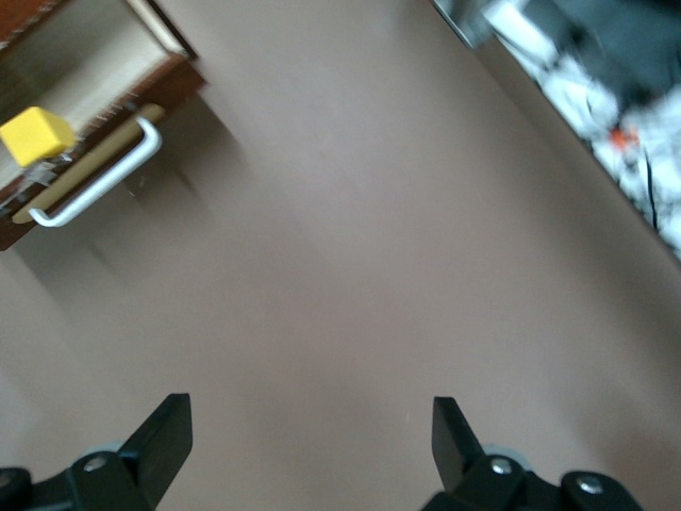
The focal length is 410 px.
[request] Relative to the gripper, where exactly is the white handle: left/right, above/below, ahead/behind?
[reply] 20.3 cm to the left, 14.5 cm up, 30.9 cm forward.
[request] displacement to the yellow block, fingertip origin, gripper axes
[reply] 30.0 cm to the left, 15.3 cm up, 27.5 cm forward.
